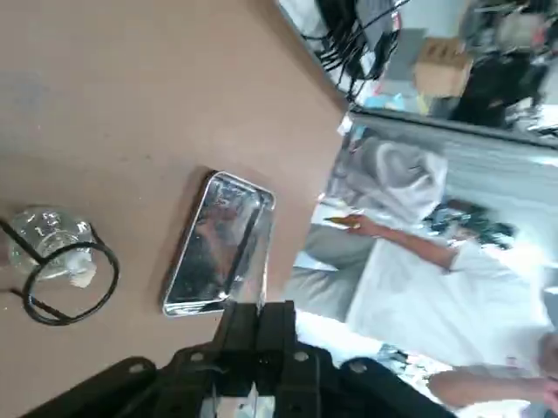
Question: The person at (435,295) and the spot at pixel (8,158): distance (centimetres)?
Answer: 119.5

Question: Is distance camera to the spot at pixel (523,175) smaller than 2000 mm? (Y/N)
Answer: N

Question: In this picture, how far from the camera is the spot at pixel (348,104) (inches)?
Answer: 35.0

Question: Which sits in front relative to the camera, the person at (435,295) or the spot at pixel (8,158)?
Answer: spot at pixel (8,158)

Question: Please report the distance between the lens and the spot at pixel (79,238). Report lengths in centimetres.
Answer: 40.5

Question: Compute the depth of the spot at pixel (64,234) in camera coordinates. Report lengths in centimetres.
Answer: 39.4

